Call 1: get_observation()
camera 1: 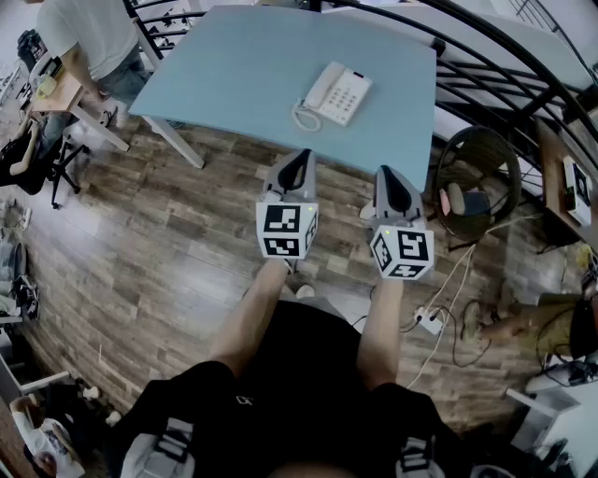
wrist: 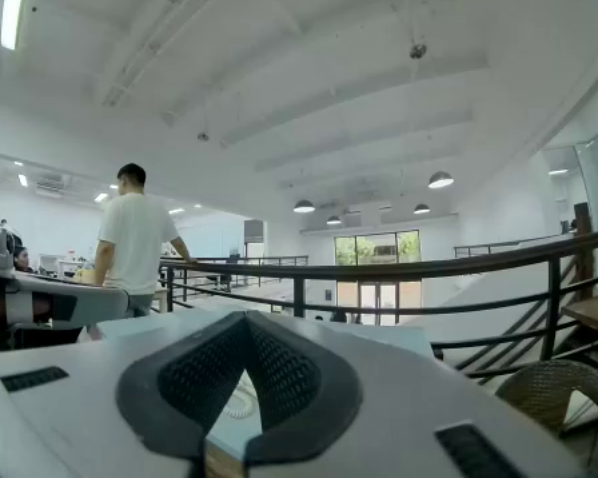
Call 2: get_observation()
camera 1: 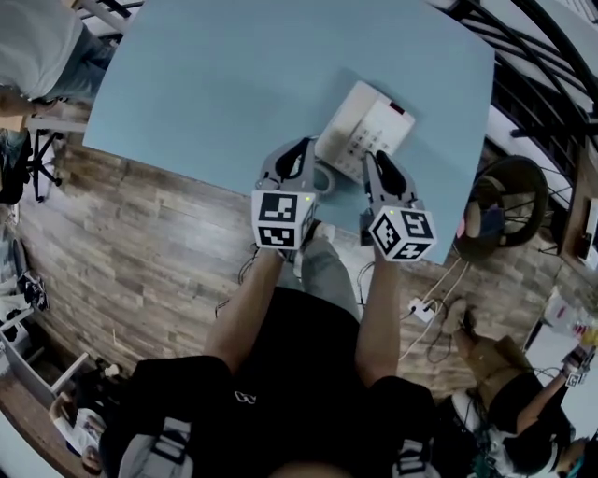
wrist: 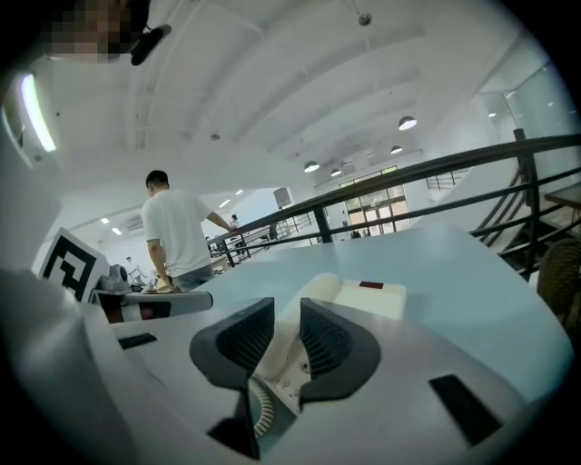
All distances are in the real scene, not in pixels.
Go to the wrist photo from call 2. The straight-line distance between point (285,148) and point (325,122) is 1.75 m.
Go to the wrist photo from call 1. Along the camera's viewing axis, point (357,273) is 1.09 m out.
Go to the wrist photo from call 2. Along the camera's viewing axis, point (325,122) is 3.72 m out.
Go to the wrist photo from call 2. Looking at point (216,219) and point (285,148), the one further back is point (285,148).
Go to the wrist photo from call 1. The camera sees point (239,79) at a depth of 2.50 m.
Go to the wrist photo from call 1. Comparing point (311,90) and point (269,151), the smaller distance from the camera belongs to point (311,90).
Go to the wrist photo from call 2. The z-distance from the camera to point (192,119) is 2.17 m.
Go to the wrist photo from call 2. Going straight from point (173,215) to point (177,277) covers 0.49 m.
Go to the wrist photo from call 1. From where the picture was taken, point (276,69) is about 2.49 m away.
